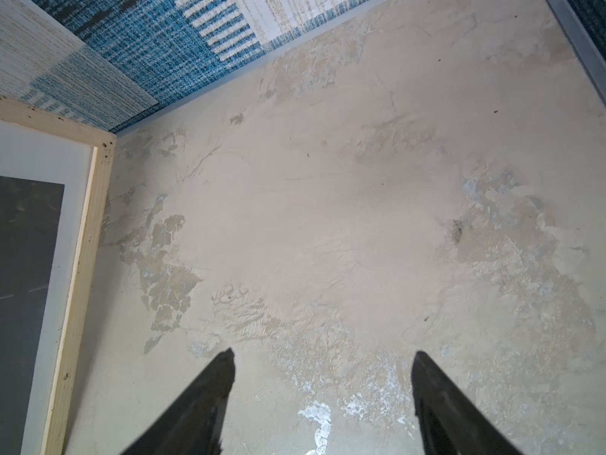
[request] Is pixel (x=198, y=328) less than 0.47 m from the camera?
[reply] Yes
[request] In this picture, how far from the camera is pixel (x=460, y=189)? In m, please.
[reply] 0.237 m
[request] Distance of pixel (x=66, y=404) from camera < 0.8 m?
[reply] Yes
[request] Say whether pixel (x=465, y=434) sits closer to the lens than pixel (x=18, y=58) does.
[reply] Yes
